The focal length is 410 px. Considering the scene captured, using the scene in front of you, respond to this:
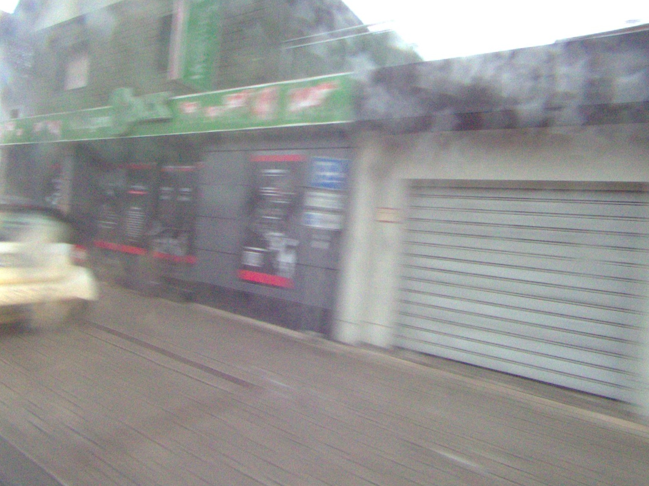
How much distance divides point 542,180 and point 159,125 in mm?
6486

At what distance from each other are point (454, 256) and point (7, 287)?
5.38 m

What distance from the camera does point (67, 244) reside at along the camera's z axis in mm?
5131

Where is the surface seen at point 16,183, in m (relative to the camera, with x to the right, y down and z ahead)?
(-9.03, -1.68, 12.38)

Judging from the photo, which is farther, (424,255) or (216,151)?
(216,151)

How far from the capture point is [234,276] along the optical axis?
7.04 meters

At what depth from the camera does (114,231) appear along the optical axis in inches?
408

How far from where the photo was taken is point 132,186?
32.4 feet

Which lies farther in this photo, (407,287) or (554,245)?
(407,287)

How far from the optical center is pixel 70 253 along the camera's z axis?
517 centimetres

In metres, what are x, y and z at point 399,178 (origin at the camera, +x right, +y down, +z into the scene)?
(1.07, -0.88, 5.86)

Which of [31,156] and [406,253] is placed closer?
[406,253]

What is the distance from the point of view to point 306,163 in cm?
619

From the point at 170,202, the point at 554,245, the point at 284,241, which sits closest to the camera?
the point at 554,245

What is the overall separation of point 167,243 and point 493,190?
689 cm

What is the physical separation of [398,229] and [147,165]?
6.52 m

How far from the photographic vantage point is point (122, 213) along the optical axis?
10.1 meters

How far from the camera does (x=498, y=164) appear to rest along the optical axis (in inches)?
203

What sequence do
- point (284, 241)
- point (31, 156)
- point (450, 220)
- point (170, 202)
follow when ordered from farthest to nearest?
point (31, 156), point (170, 202), point (284, 241), point (450, 220)

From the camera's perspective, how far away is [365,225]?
5.82 metres

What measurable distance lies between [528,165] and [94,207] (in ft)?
32.9

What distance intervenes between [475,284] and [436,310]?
25.9 inches

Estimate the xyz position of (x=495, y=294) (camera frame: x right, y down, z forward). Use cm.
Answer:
(224, 65, 532)
